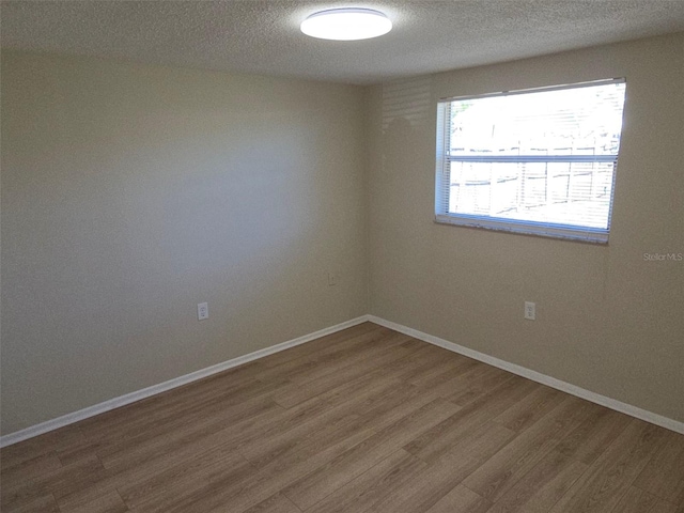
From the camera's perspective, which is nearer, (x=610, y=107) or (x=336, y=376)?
(x=610, y=107)

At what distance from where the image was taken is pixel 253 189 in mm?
3525

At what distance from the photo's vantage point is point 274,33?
224cm

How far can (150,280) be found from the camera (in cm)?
310

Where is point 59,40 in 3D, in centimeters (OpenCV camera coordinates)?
(-137, -105, 229)

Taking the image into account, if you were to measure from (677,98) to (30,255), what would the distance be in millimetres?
3596

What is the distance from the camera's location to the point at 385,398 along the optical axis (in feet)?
10.2

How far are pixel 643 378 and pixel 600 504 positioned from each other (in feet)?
3.14

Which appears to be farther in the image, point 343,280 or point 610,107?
point 343,280

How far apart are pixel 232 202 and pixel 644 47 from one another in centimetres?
269

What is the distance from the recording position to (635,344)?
2.78m

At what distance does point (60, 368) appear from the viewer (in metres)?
2.83

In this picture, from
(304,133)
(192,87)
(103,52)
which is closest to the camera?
(103,52)

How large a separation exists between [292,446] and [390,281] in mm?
1979

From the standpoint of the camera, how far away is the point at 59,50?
2.51m

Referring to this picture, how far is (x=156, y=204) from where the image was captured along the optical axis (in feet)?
10.1

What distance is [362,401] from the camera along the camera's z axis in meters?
3.08

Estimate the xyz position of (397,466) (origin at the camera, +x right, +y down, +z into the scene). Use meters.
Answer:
(0.28, 1.08, 2.43)

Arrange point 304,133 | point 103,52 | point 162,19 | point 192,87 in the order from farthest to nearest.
point 304,133 > point 192,87 > point 103,52 > point 162,19

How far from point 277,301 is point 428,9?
2.50m

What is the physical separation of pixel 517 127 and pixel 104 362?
313cm

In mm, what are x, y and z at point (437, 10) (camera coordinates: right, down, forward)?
(393, -1013, 1935)
